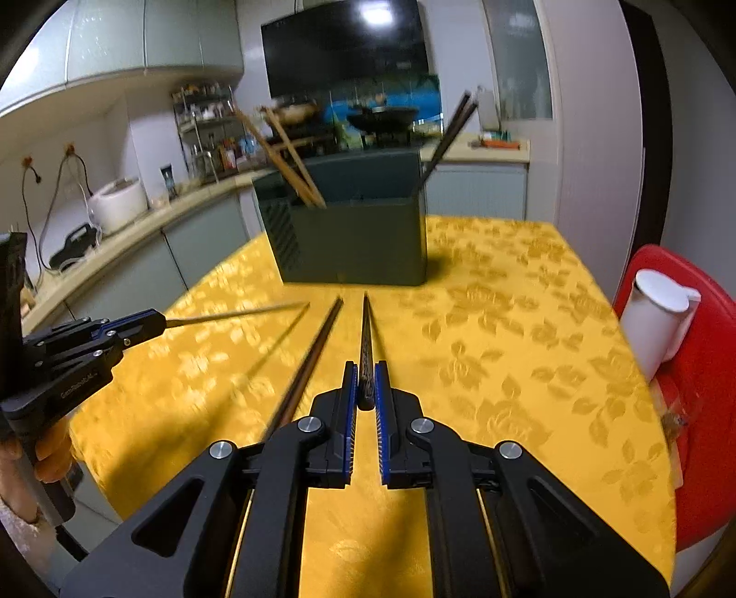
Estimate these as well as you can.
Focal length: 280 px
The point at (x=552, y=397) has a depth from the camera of 19 cm.
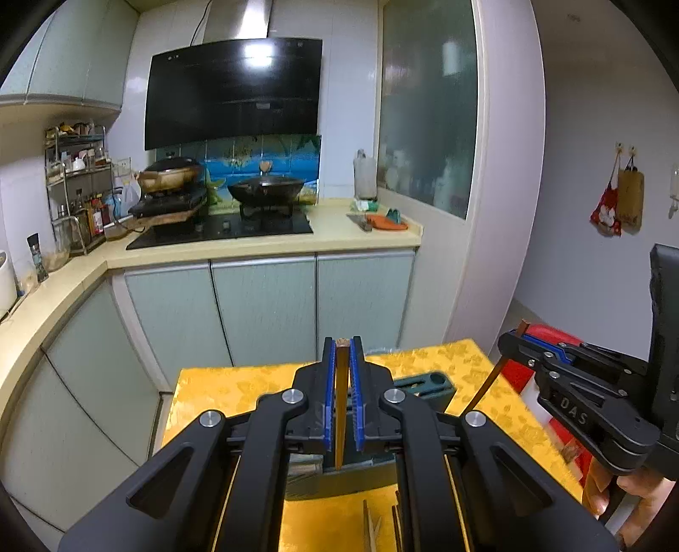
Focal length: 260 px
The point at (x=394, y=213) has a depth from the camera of 101 cm.
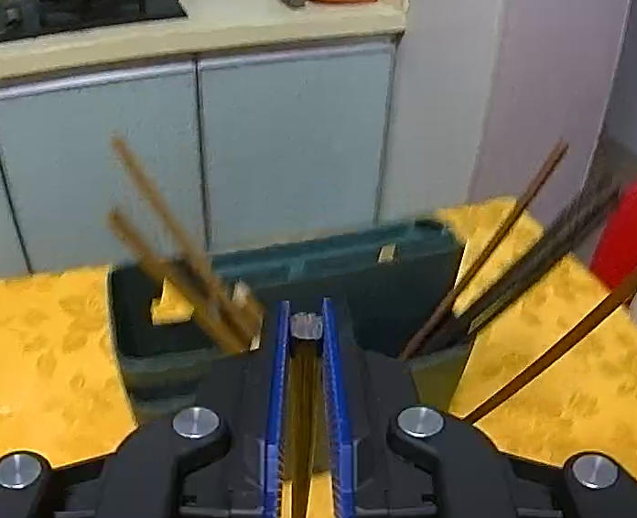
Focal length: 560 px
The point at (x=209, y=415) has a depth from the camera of 8 cm.
